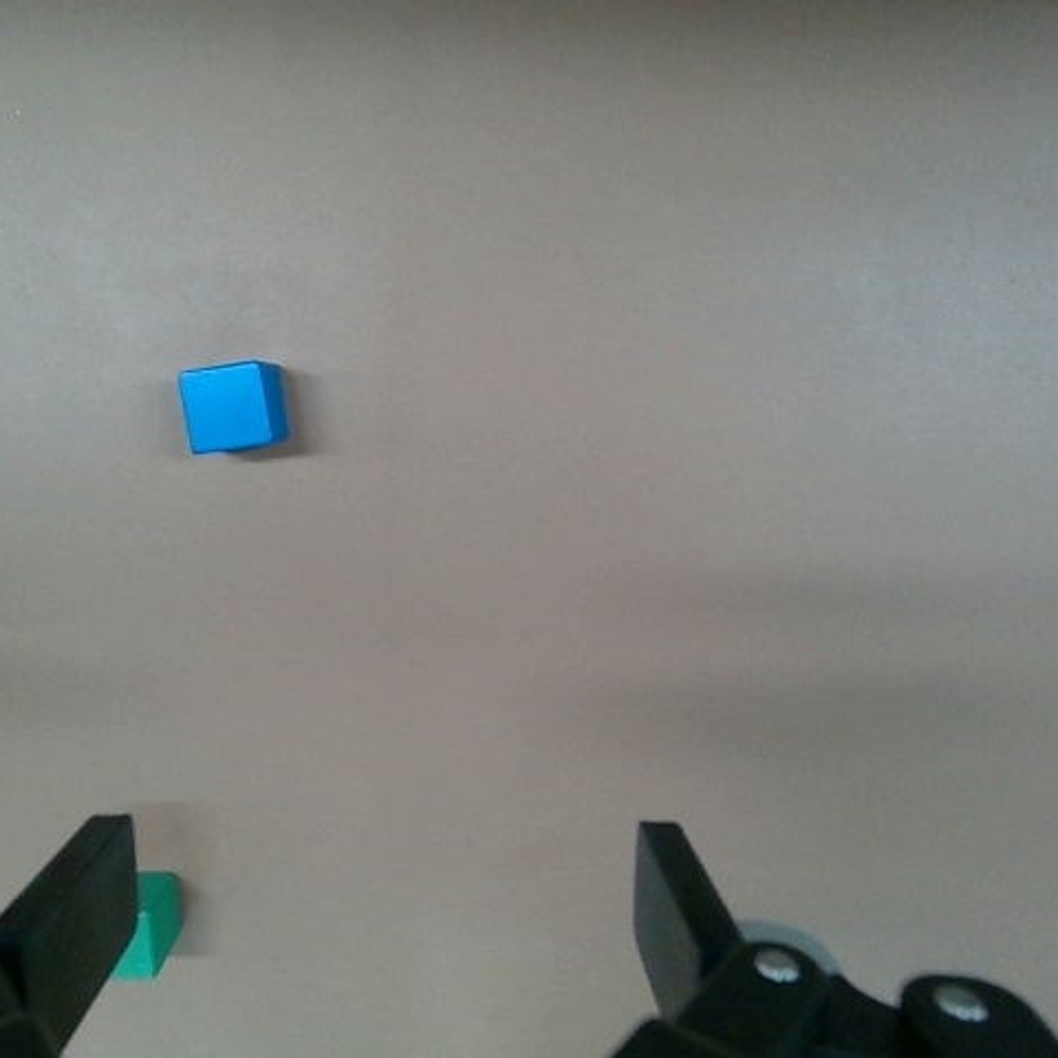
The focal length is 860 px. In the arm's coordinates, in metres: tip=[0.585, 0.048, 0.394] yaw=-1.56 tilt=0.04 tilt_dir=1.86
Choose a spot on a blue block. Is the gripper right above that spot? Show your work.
Blue block: pixel (232, 402)
Going straight down, the gripper lands at: (451, 547)
Gap right in the picture ~ -0.127 m
Gap up in the picture ~ 0.093 m
Picture right, in the arm's axes = (cos(yaw), sin(yaw)) = (cos(-1.56), sin(-1.56)) = (0.011, -1.000)
Picture up, in the arm's axes = (-sin(yaw), cos(yaw)) = (1.000, 0.011)
Move = gap right * picture right + gap up * picture up = -0.127 * (0.011, -1.000) + 0.093 * (1.000, 0.011) = (0.092, 0.128) m
Target = tip + move = (0.585, 0.048) + (0.092, 0.128) = (0.677, 0.176) m
Distance to move = sqrt(0.092**2 + 0.128**2) = 0.158 m
Lined up (within 0.02 m)? 0.158 >= 0.02, so no
